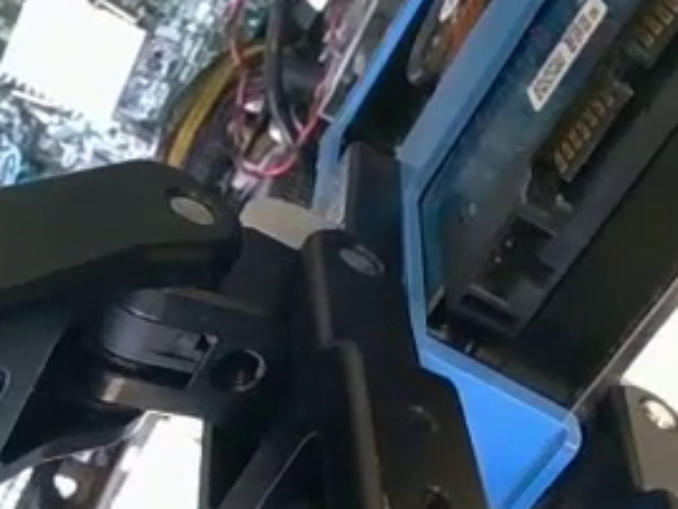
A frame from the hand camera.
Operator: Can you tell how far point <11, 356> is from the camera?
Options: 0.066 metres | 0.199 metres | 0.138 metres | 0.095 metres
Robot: 0.095 metres
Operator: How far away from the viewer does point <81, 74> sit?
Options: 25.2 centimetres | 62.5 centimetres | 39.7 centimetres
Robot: 39.7 centimetres
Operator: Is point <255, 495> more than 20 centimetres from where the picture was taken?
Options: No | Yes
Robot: No
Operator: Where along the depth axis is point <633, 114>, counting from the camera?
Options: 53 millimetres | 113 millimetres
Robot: 113 millimetres
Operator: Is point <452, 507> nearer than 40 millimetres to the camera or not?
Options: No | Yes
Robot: No
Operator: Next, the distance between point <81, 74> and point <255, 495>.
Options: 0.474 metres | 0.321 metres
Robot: 0.321 metres
